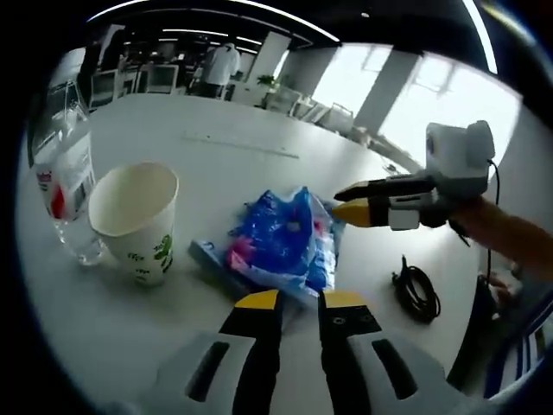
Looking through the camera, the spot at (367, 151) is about 44.5 inches away.
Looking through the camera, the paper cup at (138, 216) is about 4.5 inches away.
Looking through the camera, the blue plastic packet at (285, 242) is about 6.7 inches away.
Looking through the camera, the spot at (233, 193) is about 9.9 inches away.
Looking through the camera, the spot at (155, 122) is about 12.8 inches away.
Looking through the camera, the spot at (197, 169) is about 10.2 inches away.
